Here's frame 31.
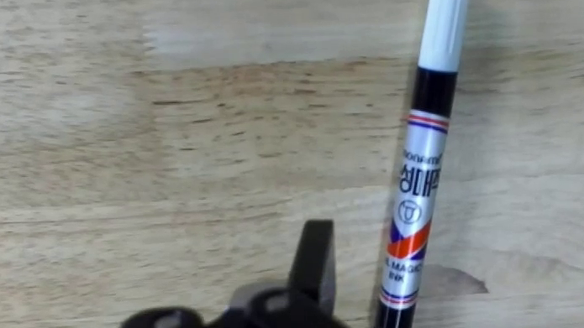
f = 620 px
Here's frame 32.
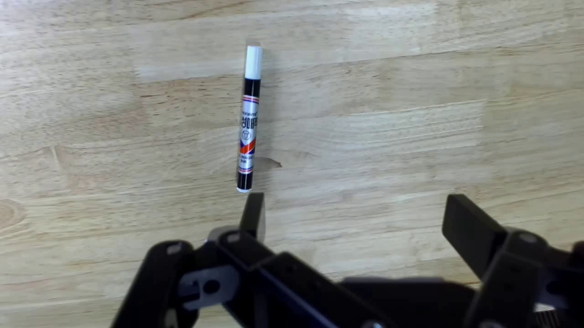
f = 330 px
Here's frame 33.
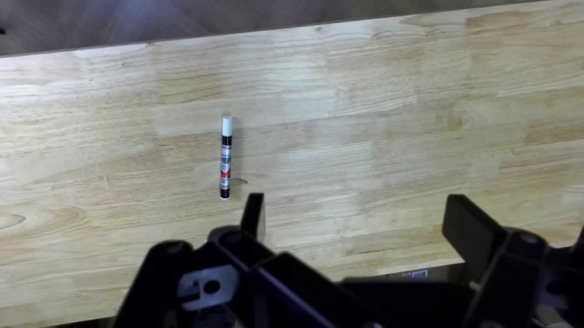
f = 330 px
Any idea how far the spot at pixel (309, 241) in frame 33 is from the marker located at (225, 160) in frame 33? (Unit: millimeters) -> 243 mm
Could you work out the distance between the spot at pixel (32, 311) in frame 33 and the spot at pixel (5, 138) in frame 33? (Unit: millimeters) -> 375 mm
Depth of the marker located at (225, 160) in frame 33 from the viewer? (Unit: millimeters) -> 530 mm
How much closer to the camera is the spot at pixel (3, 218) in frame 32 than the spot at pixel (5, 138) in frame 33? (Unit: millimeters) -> 131 mm
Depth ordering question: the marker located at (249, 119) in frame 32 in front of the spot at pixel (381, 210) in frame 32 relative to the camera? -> yes
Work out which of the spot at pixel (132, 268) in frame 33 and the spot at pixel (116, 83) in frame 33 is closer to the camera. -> the spot at pixel (116, 83) in frame 33
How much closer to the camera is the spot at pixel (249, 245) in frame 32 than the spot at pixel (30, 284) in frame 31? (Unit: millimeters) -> 167 mm
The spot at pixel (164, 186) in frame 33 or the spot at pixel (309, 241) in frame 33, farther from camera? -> the spot at pixel (309, 241) in frame 33
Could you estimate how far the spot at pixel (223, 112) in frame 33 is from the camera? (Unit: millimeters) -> 509 mm
